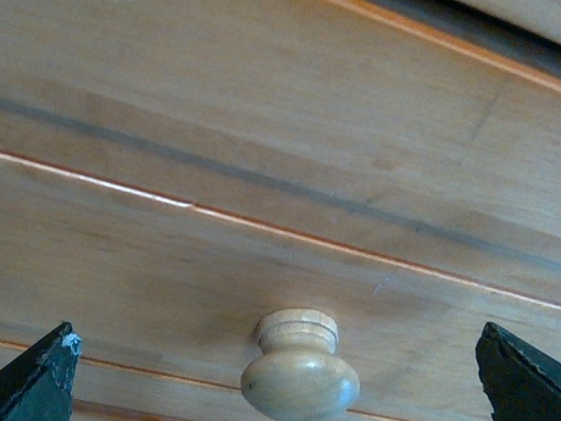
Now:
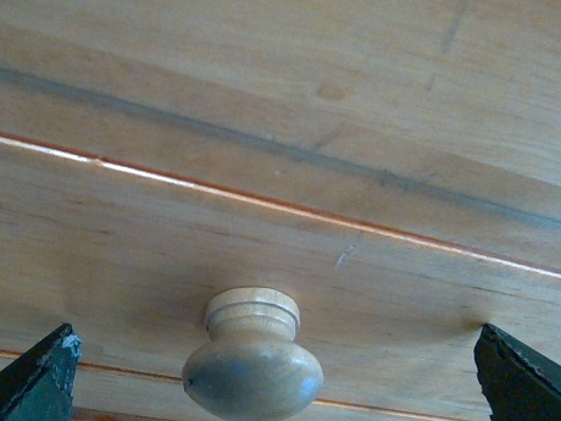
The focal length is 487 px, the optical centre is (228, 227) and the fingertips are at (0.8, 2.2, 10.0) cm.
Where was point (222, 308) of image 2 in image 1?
[274, 325]
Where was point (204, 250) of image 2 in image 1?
[265, 277]
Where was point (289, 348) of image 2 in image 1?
[334, 360]
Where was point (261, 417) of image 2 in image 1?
[307, 419]
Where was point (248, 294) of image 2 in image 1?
[297, 314]
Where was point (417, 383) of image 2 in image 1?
[433, 397]
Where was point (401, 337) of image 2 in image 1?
[423, 355]
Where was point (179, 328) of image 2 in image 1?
[232, 341]
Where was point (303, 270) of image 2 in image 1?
[344, 296]
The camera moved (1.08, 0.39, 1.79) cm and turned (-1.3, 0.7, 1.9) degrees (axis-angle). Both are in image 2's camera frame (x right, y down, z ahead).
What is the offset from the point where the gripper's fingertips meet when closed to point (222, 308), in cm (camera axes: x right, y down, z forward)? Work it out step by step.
Same point in image 1: (274, 325)
Lens distortion: small
With the camera's turn undone = (274, 325) rotated by (1.3, -0.7, -1.9) degrees = (271, 312)
Parallax in x = 271 - 222 = 49 px
Pixels from centre = 271 - 228 = 43 px
Depth = (focal length × move right - pixels from centre × move ahead) / parallax = (487 × 1.08 - 43 × 1.79) / 49 = (525.96 - 76.97) / 49 = 448.99 / 49 = 9.2 cm
Right of the camera = (x - centre x) × depth / focal length = (222 - 228) × 9.2 / 487 = -0.1 cm
Down from the camera = (y - centre y) × depth / focal length = (308 - 227) × 9.2 / 487 = 1.5 cm
From the fingertips = (right, down, depth) - fingertips = (-0.1, 1.5, 9.2) - (0.8, 2.2, 10.0) = (-0.9, -0.7, -0.8) cm
Between the fingers? maybe
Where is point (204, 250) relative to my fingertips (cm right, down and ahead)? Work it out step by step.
Same point in image 1: (265, 277)
Lens distortion: small
With the camera's turn undone = (265, 277) rotated by (1.3, -0.7, -1.9) degrees = (260, 265)
Parallax in x = 260 - 204 = 56 px
Pixels from centre = 260 - 228 = 32 px
Depth = (focal length × move right - pixels from centre × move ahead) / parallax = (487 × 1.08 - 32 × 1.79) / 56 = (525.96 - 57.28) / 56 = 468.68 / 56 = 8.4 cm
Right of the camera = (x - centre x) × depth / focal length = (204 - 228) × 8.4 / 487 = -0.4 cm
Down from the camera = (y - centre y) × depth / focal length = (250 - 227) × 8.4 / 487 = 0.4 cm
From the fingertips = (right, down, depth) - fingertips = (-0.4, 0.4, 8.4) - (0.8, 2.2, 10.0) = (-1.2, -1.8, -1.6) cm
Between the fingers? no
